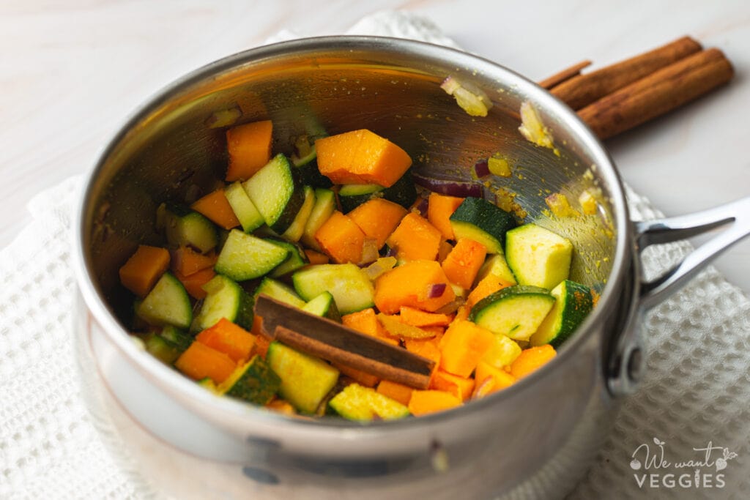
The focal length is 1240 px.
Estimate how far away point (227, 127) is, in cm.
40.5
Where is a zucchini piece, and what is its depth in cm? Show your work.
Position in the image: (513, 311)
Endpoints: (469, 319), (554, 303)
Apparent span = √((554 − 469)² + (319 − 303)²) = 86 px
Real span ≈ 2.7 cm
Depth = focal length × real span / apparent span = 1240 × 2.7 / 86 = 38.9 cm
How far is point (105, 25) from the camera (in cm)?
55.7
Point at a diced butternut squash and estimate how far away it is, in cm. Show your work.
Position in the image: (361, 159)
Endpoints: (317, 153), (410, 165)
Apparent span = √((410 − 317)² + (165 − 153)²) = 94 px
Real span ≈ 3.1 cm
Depth = focal length × real span / apparent span = 1240 × 3.1 / 94 = 40.9 cm
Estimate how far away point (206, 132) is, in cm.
40.0
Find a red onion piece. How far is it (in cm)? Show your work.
Position in the image: (449, 187)
Endpoints: (414, 180), (481, 192)
Apparent span = √((481 − 414)² + (192 − 180)²) = 68 px
Real span ≈ 2.3 cm
Depth = focal length × real span / apparent span = 1240 × 2.3 / 68 = 41.9 cm
